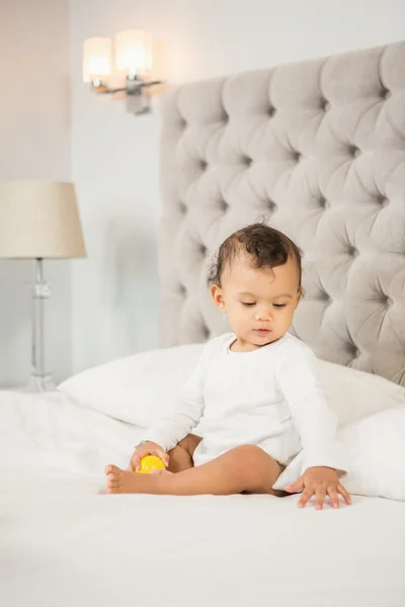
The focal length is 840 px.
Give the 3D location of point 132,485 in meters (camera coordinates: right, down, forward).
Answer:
(-0.13, 0.33, 1.53)

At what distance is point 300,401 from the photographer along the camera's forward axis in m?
1.63

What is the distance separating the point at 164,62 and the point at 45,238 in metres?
0.81

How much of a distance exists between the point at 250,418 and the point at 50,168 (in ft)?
6.88

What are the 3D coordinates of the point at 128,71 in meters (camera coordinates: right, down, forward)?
(-0.28, -0.88, 3.18)

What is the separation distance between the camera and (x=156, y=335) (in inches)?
128

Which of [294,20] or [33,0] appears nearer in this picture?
[294,20]

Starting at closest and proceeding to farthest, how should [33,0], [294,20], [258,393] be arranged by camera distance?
[258,393] → [294,20] → [33,0]

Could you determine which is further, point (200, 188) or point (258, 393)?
point (200, 188)

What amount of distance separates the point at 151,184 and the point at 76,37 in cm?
80

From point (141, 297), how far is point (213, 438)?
1616 mm

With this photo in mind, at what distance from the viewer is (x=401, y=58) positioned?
2191 mm

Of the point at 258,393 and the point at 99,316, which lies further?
the point at 99,316

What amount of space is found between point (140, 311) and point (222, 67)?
0.99m

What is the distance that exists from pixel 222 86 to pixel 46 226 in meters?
0.79

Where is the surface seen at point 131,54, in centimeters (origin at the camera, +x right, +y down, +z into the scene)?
(-26, -91, 308)

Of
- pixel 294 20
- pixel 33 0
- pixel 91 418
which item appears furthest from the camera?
pixel 33 0

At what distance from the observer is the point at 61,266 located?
360cm

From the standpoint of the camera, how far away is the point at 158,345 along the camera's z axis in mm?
3104

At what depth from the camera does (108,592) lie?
102 centimetres

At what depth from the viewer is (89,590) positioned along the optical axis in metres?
1.03

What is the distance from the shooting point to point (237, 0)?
285 cm

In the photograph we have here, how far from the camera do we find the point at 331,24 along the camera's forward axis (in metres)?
2.55
